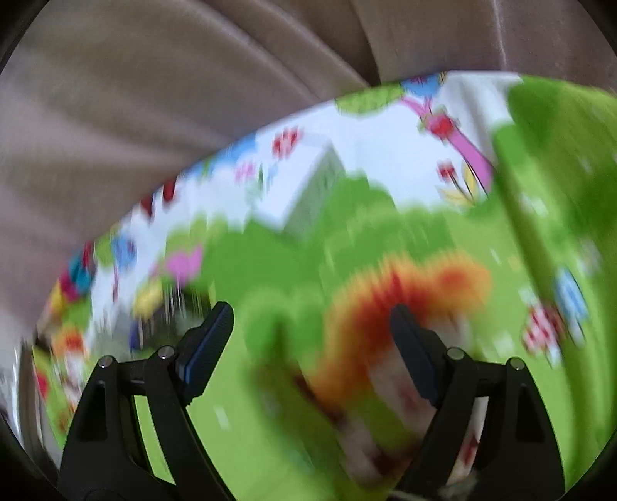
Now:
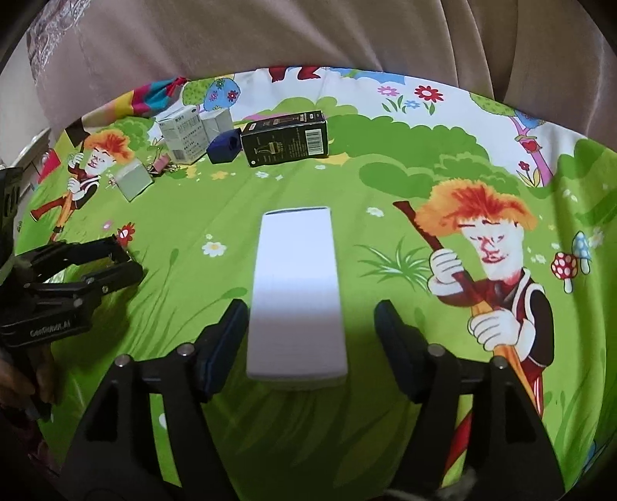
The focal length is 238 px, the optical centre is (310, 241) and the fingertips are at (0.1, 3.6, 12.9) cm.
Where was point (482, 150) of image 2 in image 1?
[380, 193]
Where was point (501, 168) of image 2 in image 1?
[415, 209]
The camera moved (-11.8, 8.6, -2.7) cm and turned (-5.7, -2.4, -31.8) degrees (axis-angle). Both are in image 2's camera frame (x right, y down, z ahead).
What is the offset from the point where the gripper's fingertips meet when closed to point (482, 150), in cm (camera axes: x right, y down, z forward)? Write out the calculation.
Same point in image 1: (380, 193)
Lens distortion: too large to triangulate
Depth by eye ~ 20.9 cm
Right of the camera ~ 20.0 cm
Down from the camera ~ -10.6 cm
Offset = (right, down, depth) - fingertips = (20.0, -10.6, 20.9) - (0.1, 3.6, 12.9) = (19.9, -14.2, 8.0) cm
Between the fingers? no
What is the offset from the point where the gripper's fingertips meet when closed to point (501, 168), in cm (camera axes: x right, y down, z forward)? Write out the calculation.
Same point in image 1: (415, 209)
Lens distortion: too large to triangulate
Depth by eye ~ 19.0 cm
Right of the camera ~ 20.9 cm
Down from the camera ~ -8.0 cm
Offset = (right, down, depth) - fingertips = (20.9, -8.0, 19.0) - (0.1, 3.6, 12.9) = (20.8, -11.6, 6.1) cm
Between the fingers? no
